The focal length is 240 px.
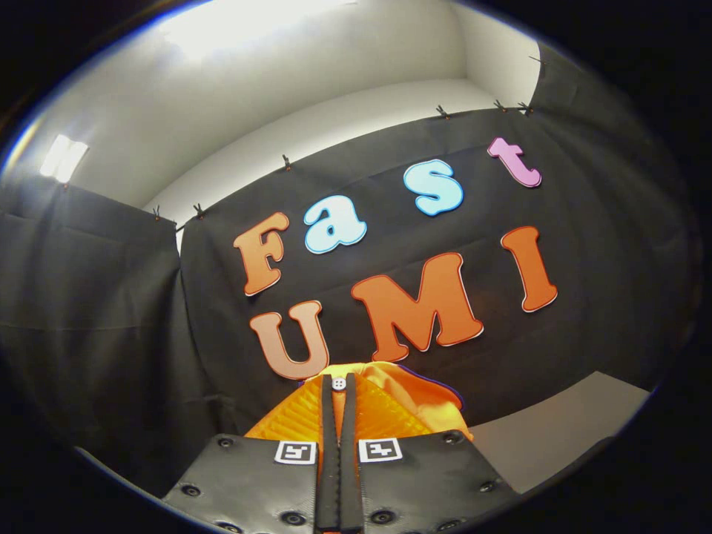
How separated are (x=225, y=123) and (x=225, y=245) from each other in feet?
5.21

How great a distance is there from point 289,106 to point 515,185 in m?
1.98

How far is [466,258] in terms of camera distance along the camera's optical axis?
0.73m

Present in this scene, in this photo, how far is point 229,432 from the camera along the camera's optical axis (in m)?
0.65

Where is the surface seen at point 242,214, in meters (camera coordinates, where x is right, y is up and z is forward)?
(-0.540, 0.293, 1.035)

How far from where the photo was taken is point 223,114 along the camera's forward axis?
1.42 meters

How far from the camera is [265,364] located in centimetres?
81.8

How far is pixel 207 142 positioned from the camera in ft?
5.39

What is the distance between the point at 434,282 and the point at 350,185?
21.75 inches

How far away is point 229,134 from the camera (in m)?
1.68

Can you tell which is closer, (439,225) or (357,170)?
(439,225)

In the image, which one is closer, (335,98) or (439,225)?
(439,225)

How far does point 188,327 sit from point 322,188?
0.94 meters

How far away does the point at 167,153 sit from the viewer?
149.5cm

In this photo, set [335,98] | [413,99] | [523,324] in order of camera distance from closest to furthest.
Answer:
[523,324], [413,99], [335,98]

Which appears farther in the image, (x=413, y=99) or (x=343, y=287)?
(x=413, y=99)

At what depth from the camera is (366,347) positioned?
74.2cm

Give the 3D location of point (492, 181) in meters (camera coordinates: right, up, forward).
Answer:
(0.546, 0.388, 0.775)

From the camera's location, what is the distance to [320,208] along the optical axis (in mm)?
928

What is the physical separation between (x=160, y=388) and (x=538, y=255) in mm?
1529

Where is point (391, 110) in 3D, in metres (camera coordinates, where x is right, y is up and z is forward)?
(0.286, 1.317, 1.366)

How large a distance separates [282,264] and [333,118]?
1.40 metres

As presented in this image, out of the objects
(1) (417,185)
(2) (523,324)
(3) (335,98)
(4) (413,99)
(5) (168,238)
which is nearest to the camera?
(2) (523,324)
